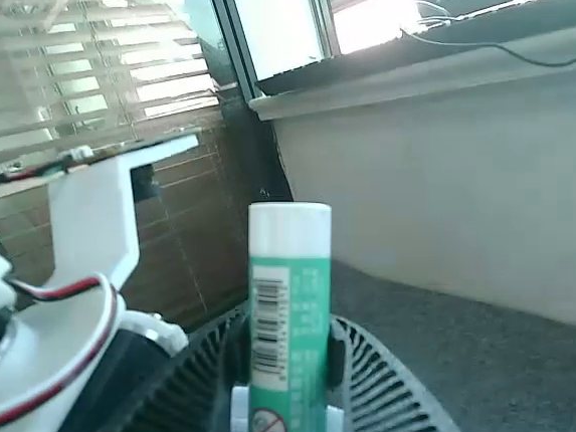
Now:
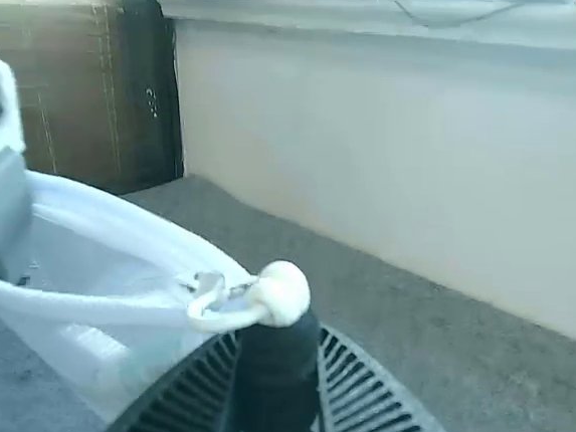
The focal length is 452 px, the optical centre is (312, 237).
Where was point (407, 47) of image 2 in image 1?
[526, 87]
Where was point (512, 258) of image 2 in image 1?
out of view
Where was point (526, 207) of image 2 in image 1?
out of view
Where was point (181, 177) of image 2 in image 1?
hidden
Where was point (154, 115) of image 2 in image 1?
hidden
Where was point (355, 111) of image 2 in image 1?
[478, 165]
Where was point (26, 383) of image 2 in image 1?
out of view
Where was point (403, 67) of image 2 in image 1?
[526, 109]
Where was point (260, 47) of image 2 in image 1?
[359, 125]
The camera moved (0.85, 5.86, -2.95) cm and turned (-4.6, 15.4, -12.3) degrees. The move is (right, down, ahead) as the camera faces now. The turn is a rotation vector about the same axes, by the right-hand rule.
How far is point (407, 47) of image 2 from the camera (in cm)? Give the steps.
In image 1: (526, 87)
Lens distortion: small
With the camera's turn undone = (526, 87) rotated by (4.6, -15.4, 12.3) degrees = (423, 96)
Parallax in y = 96 - 47 = 49 px
Pixels from centre = 96 - 237 = -141 px
Depth = (focal length × move down - pixels from centre × move ahead) / parallax = (452 × 5.86 - (-141) × (-2.95)) / 49 = (2648.72 - 415.95) / 49 = 2232.77 / 49 = 45.6 cm
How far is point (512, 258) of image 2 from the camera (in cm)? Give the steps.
In image 1: out of view, so can't triangulate
Estimated depth ≈ 46.1 cm
